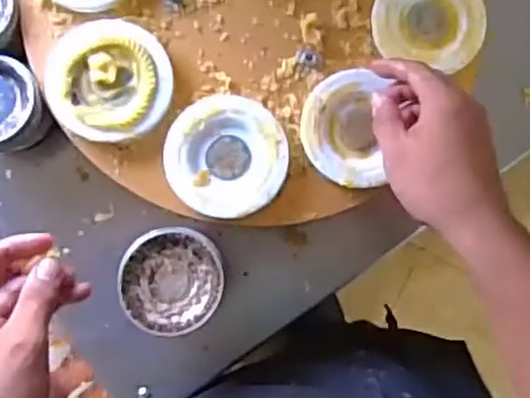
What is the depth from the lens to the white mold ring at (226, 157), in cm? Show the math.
Edge pixels: (162, 157), (290, 157)
True span across the view ≈ 10.7 cm
Span in pixels = 290 - 162 = 128 px
Focal length ≈ 680 px
Depth = focal length * true span / span in pixels = 680 * 10.7 / 128 = 56.8 cm
